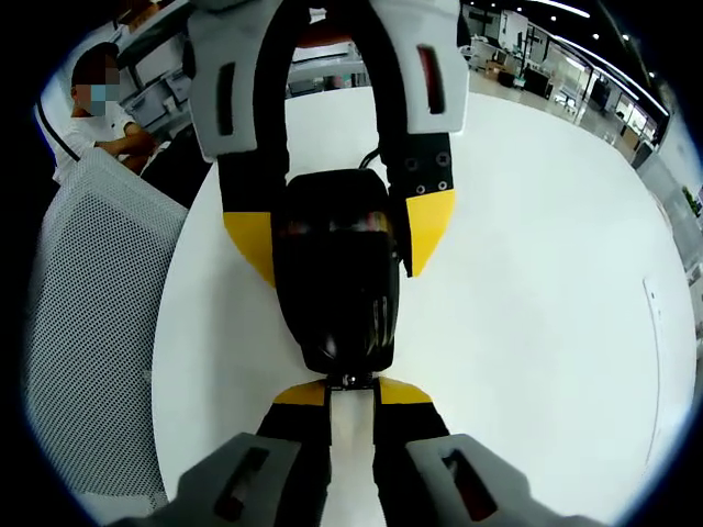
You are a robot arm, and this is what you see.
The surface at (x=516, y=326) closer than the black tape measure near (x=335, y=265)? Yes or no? No.
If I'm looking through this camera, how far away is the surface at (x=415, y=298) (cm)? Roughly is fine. 14 cm.
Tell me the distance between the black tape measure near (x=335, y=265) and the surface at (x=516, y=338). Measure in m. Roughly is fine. 0.13 m.
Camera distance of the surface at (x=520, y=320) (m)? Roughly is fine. 0.13 m.
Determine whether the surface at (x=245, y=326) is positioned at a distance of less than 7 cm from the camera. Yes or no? No.
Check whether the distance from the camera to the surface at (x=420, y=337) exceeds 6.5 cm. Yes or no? Yes.
